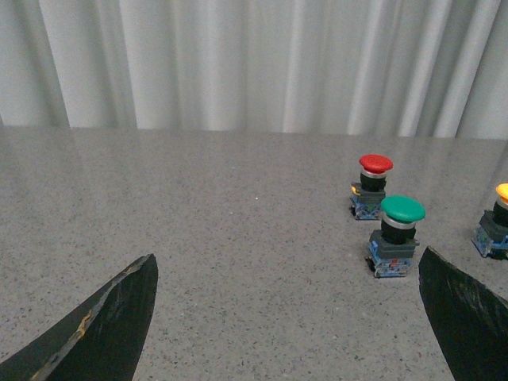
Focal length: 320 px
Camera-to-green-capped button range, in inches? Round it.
11 in
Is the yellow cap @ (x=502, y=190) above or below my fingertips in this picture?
Above
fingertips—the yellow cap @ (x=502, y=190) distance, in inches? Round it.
12 in
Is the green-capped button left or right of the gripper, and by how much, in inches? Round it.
Right by 5 in
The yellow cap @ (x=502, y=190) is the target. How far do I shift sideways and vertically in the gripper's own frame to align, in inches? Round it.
Right by 9 in / down by 3 in
